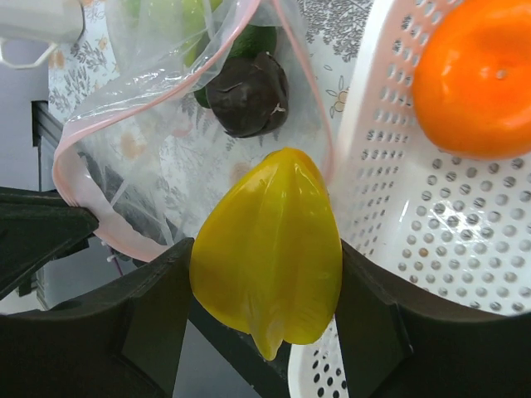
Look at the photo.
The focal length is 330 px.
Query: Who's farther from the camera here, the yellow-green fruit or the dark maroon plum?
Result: The dark maroon plum
